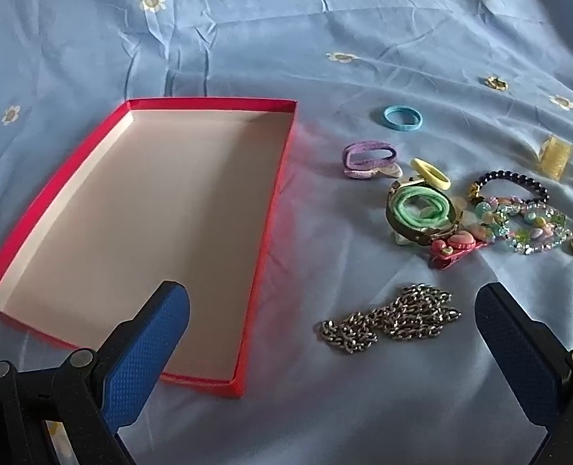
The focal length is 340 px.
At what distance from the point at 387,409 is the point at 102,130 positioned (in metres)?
0.364

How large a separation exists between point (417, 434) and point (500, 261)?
0.132m

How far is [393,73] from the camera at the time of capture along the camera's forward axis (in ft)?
1.290

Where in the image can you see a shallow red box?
(268, 211)

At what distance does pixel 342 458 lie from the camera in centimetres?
14.2

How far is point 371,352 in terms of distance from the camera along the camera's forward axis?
0.181m

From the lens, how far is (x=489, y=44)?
44.5 cm

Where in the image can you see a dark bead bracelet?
(513,183)

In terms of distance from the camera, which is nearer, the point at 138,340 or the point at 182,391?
the point at 138,340

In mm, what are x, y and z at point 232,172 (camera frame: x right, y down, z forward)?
(-49, -53, 302)

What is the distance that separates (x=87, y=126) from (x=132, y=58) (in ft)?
0.468

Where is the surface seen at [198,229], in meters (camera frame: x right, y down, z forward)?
(-0.067, -0.001, 0.257)

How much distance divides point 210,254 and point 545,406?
0.715ft

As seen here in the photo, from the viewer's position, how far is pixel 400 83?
37.7cm

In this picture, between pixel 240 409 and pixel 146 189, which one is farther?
pixel 146 189

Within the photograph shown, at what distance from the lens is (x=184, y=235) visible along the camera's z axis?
254mm

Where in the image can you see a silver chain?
(393, 320)

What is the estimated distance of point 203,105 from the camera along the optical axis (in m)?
0.357

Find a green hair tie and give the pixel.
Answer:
[418,208]

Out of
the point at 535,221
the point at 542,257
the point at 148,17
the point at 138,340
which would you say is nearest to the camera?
the point at 138,340

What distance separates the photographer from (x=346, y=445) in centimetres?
14.6
